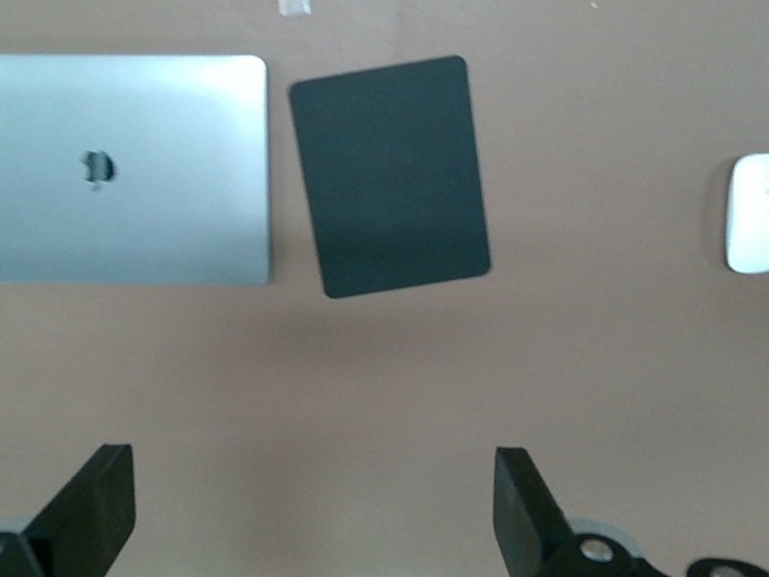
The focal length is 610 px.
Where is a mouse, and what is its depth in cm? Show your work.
Position in the image: (761, 226)
Endpoints: (761, 154), (761, 272)
Size in pixels = 272 - 154 = 118 px
Physical size ≈ 11.2 cm
Depth = focal length · physical size / size in pixels = 610 · 11.2 / 118 = 57.9 cm
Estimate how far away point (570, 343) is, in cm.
60.1
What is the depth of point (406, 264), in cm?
58.3
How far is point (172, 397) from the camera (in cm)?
61.6
